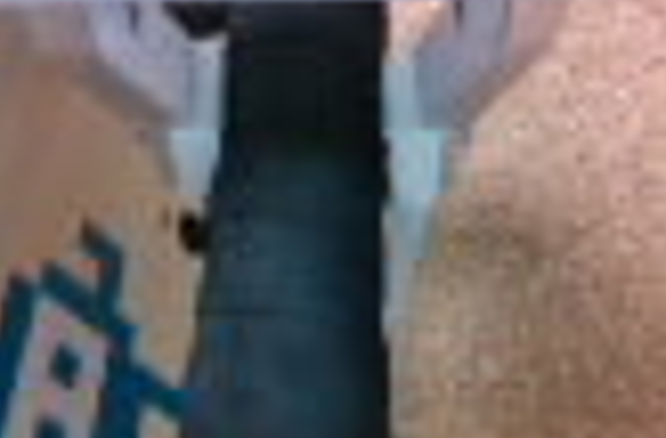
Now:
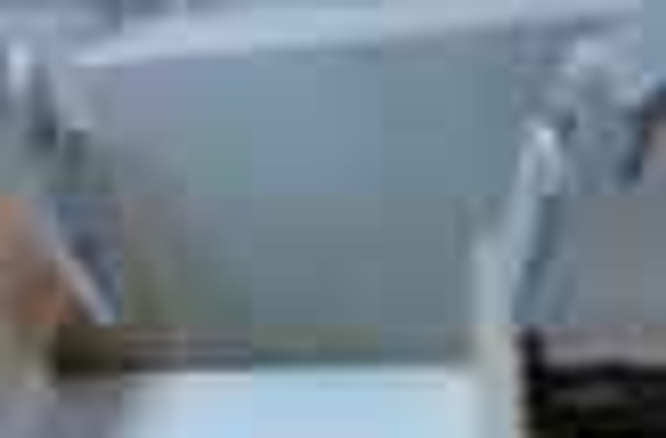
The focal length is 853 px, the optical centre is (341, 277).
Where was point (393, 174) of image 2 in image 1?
out of view
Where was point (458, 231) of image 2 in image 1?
out of view
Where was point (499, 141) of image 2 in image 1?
out of view
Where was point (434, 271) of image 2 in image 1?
out of view
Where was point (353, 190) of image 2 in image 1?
out of view
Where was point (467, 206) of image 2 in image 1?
out of view
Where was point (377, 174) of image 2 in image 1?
out of view
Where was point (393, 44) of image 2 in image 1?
out of view
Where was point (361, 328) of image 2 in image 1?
out of view
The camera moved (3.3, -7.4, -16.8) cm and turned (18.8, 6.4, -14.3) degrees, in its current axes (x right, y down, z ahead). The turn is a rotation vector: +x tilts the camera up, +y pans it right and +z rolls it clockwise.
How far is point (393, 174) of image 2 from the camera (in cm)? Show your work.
In image 1: out of view, so can't triangulate
Estimated depth ≈ 48.3 cm
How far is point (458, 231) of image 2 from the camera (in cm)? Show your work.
In image 1: out of view, so can't triangulate
Estimated depth ≈ 49.9 cm
